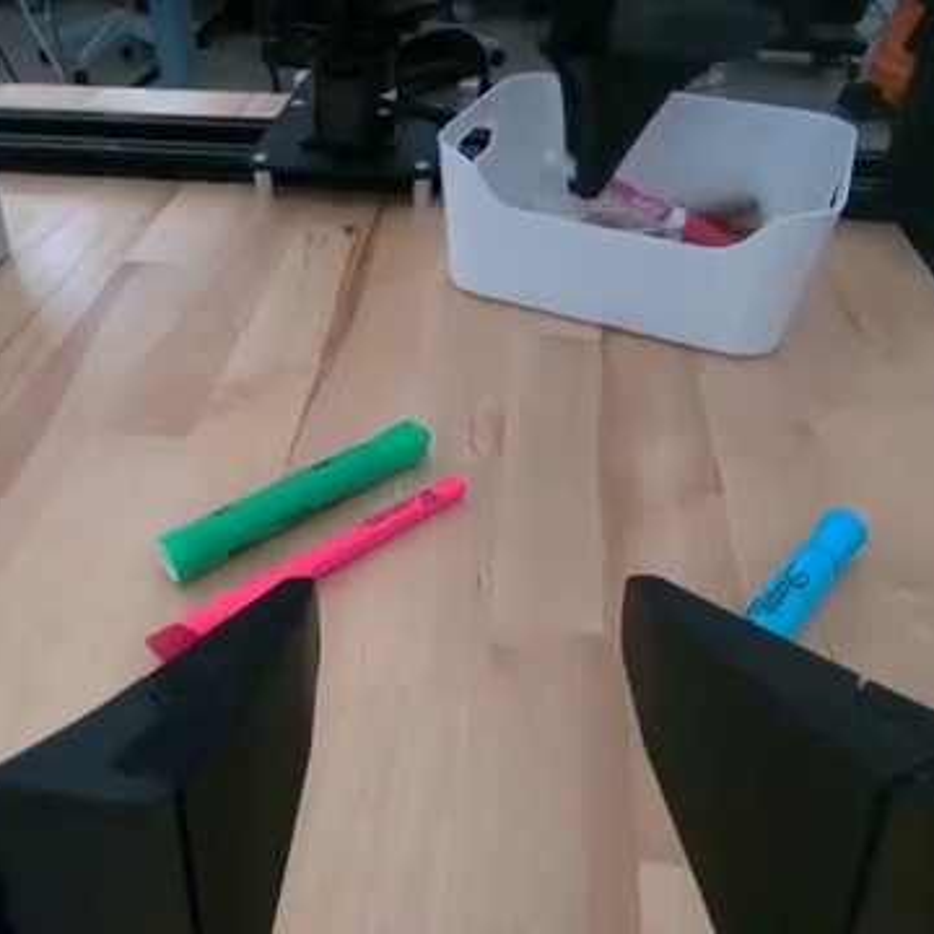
> Sighting down the gripper, is the pink marker at (333, 553) within 5 centimeters of that line? Answer yes or no.
No
> Please say distance from gripper finger tip until the green marker at (271, 509). I need it in centimetres. Answer in a sentence.
Measured at the fingertips, my distance to the green marker at (271, 509) is 22 centimeters.
> What is the depth value of the blue marker at (784, 608) in centimetres? Answer in a sentence.
Along the camera's viewing axis, the blue marker at (784, 608) is 28 centimeters out.
> Tell me how much farther the gripper must advance to line up with the pink marker at (333, 553). I need it in centimetres. Answer in a sentence.
Projected onto the approach axis, the distance from the fingertips to the pink marker at (333, 553) comes to 19 centimeters.
> side-to-side offset of the blue marker at (784, 608) from fingertips
I need it in centimetres. Answer in a sentence.
The horizontal offset in the image from the tool tip to the blue marker at (784, 608) is 12 centimeters to the right.
